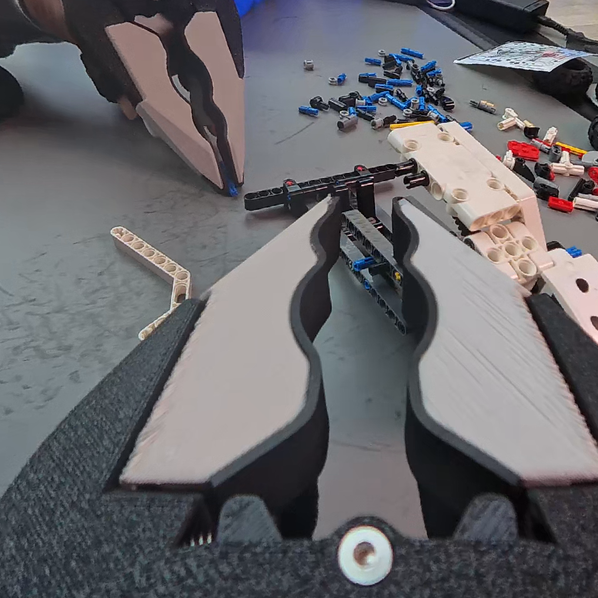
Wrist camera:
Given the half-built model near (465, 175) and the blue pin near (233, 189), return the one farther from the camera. blue pin
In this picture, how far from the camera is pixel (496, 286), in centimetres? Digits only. 9.3
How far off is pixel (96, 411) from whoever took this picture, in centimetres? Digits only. 8.0
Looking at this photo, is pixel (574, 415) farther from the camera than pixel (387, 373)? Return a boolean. false
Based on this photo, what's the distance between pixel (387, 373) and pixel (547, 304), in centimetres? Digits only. 13.3
